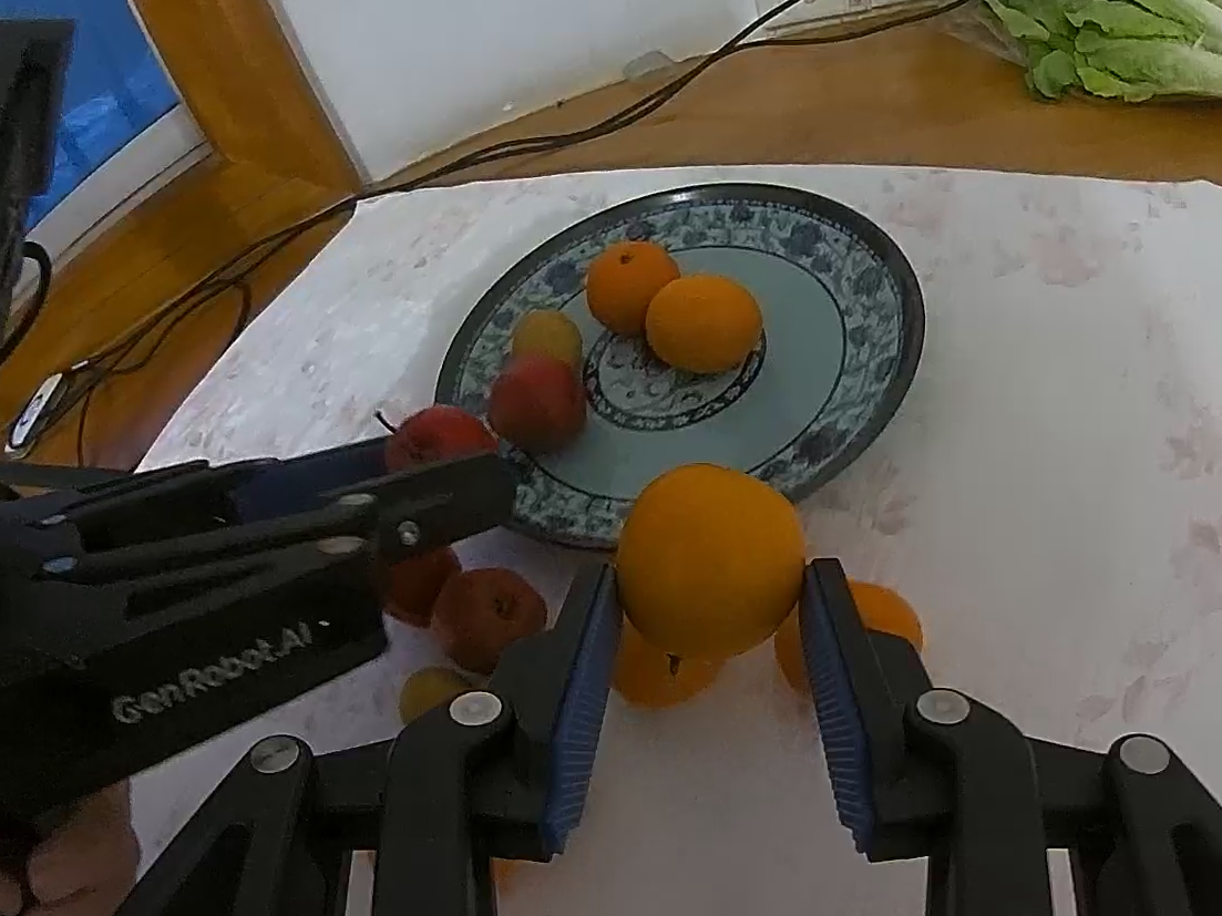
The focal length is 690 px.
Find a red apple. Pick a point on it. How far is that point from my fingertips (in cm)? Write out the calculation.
Where the fingertips would meet: pixel (715, 593), depth ≈ 12.9 cm
Red apple: pixel (536, 407), depth ≈ 20.8 cm
Ahead = object depth - fingertip depth = 20.8 - 12.9 = 7.9 cm
Right of the fingertips ≈ -5.5 cm
Down from the fingertips ≈ -3.6 cm
Total distance = √(ahead² + right² + down²) = √(7.9² + (-5.5)² + (-3.6)²) = 10.3 cm
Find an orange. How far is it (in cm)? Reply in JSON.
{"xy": [709, 557], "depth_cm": 10.7}
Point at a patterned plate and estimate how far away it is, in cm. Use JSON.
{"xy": [825, 377], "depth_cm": 22.1}
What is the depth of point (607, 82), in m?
0.469
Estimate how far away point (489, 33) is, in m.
0.422
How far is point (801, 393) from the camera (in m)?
0.218
